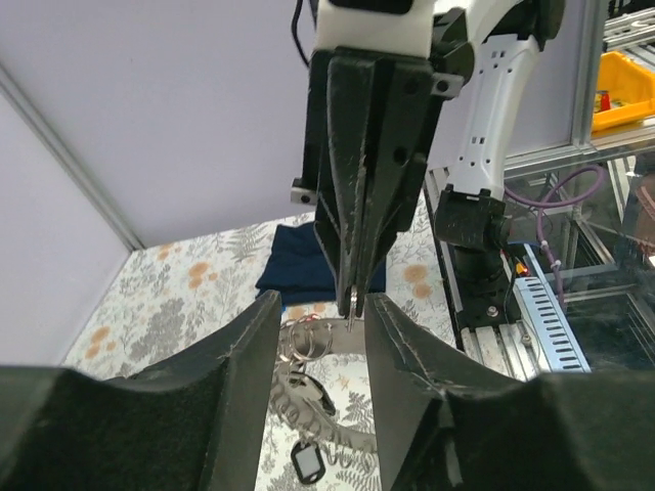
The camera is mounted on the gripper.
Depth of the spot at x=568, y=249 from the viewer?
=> approx. 30.0 in
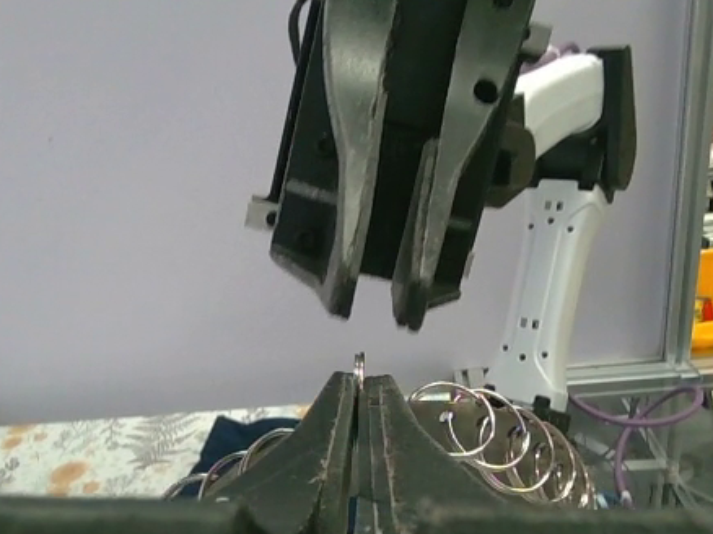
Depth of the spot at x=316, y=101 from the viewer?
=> approx. 7.9 in
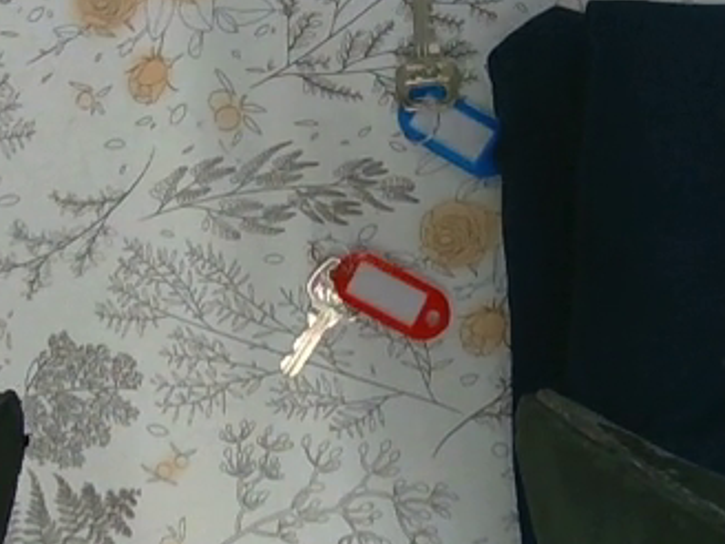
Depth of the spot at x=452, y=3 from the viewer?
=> approx. 13.5 in
